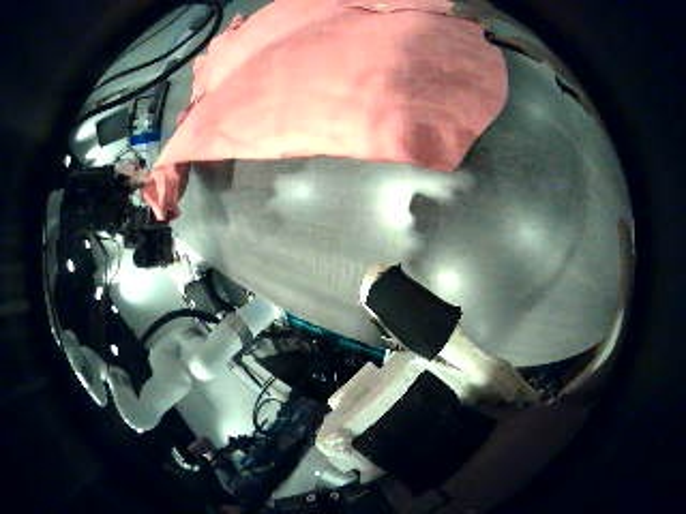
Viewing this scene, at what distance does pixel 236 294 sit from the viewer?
1325 millimetres

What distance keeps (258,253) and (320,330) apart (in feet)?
0.95

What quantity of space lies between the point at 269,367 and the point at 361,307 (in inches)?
16.11

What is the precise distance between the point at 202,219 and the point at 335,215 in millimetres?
424

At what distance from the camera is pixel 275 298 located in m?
0.32

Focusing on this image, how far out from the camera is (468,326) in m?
0.15

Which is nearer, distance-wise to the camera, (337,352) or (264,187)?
(264,187)

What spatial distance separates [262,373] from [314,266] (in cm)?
460.1

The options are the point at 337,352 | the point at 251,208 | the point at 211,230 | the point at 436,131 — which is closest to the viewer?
the point at 436,131

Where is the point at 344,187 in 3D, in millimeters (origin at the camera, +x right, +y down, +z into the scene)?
(7, -68, 160)

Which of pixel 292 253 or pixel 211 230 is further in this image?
pixel 211 230

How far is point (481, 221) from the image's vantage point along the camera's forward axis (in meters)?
0.11

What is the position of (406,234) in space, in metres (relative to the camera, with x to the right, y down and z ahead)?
(0.067, -0.018, 0.149)

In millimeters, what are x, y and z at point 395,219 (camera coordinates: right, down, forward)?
(56, -32, 149)

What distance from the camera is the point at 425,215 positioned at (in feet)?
0.44

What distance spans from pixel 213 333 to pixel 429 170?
21.69 inches

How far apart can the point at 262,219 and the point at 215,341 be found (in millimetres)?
351

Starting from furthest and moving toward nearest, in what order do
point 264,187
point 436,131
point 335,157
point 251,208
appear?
1. point 251,208
2. point 264,187
3. point 335,157
4. point 436,131

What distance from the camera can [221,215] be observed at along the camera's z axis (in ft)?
0.98

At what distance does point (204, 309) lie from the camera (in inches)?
49.46

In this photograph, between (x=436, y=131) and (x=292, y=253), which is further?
(x=292, y=253)

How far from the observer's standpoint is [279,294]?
29.8 cm

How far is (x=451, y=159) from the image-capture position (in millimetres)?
91
